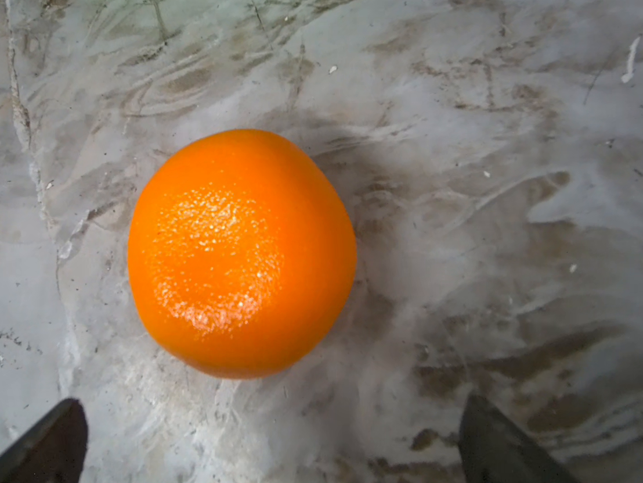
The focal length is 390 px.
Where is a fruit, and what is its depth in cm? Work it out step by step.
Location: (241, 245)
Endpoints: (157, 341), (319, 170)
Size in pixels = √((319 - 157)² + (341 - 170)²) = 236 px
True size ≈ 7.1 cm
Depth = focal length × true size / size in pixels = 390 × 7.1 / 236 = 11.7 cm
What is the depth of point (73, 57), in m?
0.223
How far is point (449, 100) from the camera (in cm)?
15.9
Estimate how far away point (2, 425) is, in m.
0.179
